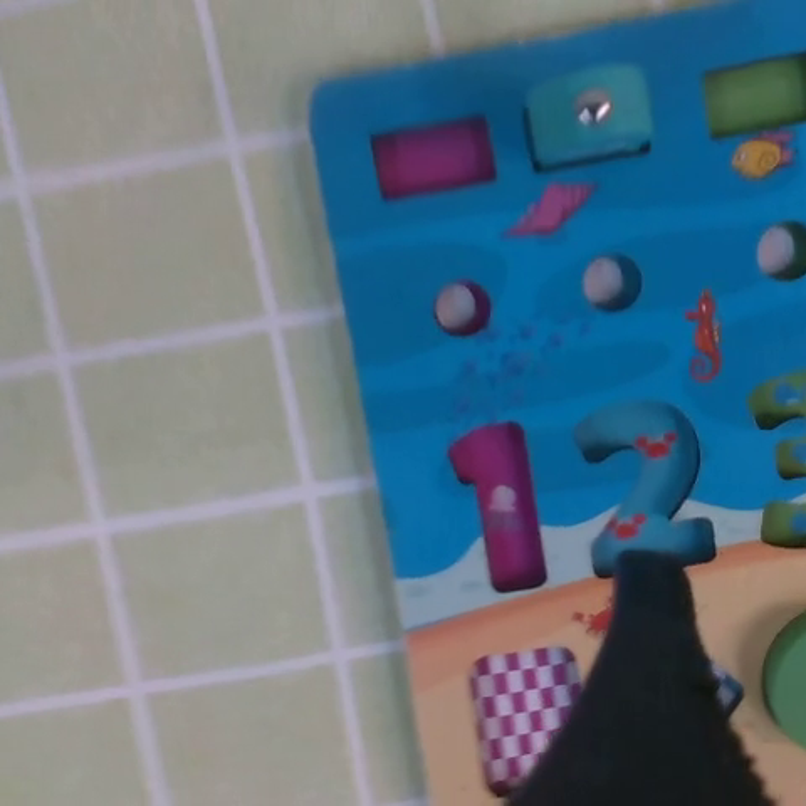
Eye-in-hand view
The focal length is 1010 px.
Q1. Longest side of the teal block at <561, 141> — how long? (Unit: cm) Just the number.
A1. 2.5

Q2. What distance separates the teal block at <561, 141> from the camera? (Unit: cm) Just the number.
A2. 20.9

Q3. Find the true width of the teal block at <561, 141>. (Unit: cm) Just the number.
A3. 1.8

